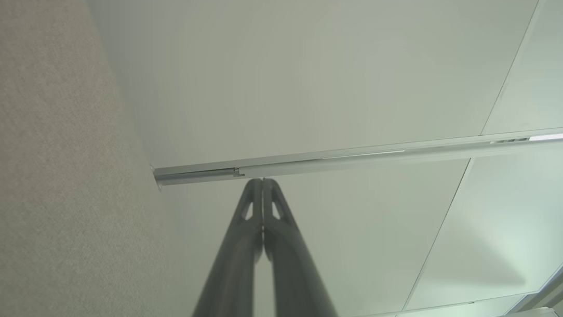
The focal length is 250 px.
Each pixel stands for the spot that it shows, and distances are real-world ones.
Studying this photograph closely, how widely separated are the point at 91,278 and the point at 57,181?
95 millimetres

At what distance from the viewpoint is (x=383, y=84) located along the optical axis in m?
0.674

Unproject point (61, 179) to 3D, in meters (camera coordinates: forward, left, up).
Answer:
(0.198, 0.185, -0.017)

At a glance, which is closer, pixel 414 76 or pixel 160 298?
pixel 160 298

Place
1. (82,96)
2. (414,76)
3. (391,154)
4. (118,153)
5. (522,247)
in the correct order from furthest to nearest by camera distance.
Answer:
1. (522,247)
2. (391,154)
3. (414,76)
4. (118,153)
5. (82,96)

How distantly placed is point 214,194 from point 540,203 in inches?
48.61

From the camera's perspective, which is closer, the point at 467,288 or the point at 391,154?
the point at 391,154

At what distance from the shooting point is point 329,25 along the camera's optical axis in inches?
22.83

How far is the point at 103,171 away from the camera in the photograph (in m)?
0.261

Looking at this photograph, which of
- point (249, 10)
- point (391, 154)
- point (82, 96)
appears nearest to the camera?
point (82, 96)

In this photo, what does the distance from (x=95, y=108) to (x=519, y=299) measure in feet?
6.926

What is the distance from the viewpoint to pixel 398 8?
0.579 meters

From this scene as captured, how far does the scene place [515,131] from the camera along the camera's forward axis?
0.797 metres

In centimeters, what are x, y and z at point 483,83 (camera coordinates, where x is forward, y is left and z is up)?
(71.1, -54.4, 20.2)

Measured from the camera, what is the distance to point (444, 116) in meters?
0.750

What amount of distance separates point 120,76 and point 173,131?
17.4 cm

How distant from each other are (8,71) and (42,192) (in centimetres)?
8.9

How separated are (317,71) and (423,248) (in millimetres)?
873

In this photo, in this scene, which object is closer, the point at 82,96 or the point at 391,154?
the point at 82,96

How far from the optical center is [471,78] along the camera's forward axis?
698 millimetres

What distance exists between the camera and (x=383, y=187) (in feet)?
2.818

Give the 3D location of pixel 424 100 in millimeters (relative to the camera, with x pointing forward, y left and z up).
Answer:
(712, -384, 157)

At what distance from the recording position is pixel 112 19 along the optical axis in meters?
0.502
